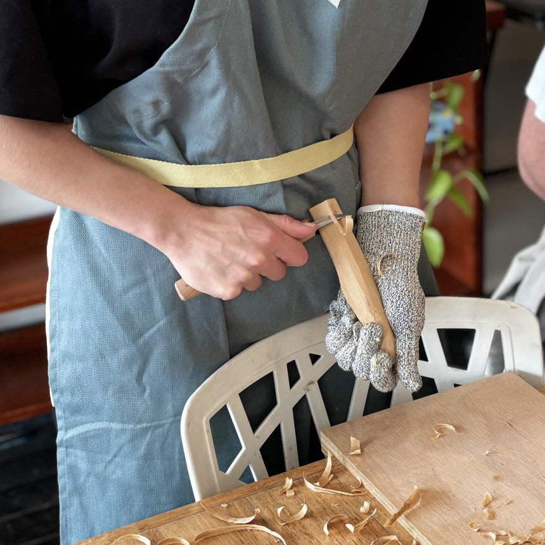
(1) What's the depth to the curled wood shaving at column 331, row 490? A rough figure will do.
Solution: Around 1.10 meters
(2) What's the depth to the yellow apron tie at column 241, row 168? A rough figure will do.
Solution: Around 1.12 meters
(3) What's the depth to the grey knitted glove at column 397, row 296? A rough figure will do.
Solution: Around 1.18 meters
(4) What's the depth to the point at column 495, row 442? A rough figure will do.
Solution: Around 1.13 meters
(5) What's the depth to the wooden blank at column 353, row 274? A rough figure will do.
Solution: Around 1.18 meters
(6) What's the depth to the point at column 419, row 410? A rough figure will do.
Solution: Around 1.19 meters
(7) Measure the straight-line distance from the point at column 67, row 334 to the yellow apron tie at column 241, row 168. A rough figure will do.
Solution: Around 0.27 meters
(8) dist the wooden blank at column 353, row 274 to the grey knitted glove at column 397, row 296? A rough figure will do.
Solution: Around 0.06 meters
